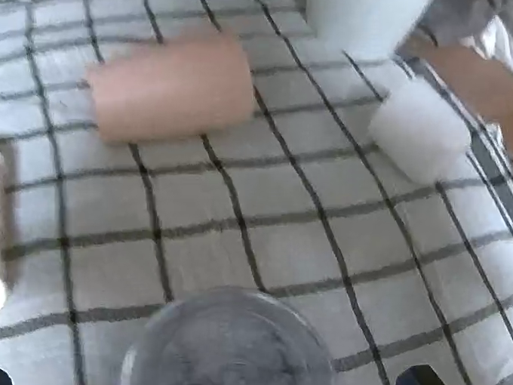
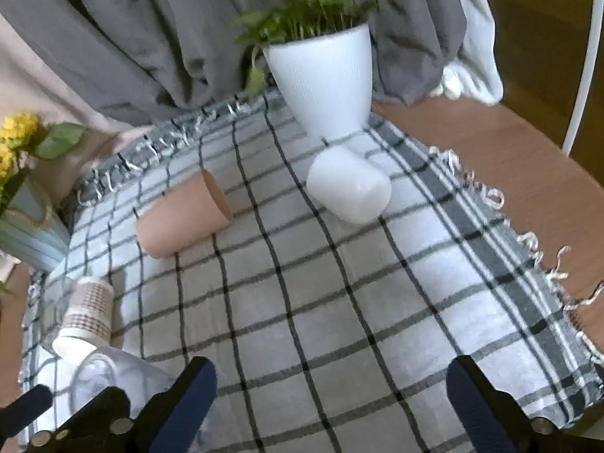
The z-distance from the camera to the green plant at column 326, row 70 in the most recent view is 13 inches.
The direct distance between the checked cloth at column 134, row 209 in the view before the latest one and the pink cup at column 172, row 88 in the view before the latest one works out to 3 inches.
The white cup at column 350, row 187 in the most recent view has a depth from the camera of 11 inches.
